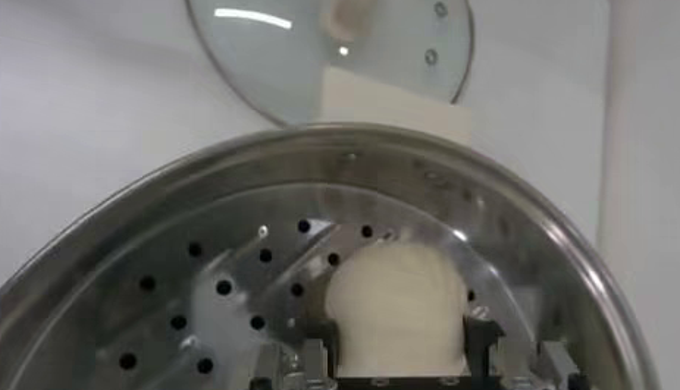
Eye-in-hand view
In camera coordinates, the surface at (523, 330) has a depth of 10.7 inches.
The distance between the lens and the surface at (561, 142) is 20.5 inches.
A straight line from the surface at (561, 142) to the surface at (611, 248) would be 5.0 inches long.
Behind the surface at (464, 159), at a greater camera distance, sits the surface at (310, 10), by 9.4 inches.
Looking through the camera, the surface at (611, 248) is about 19.7 inches away.
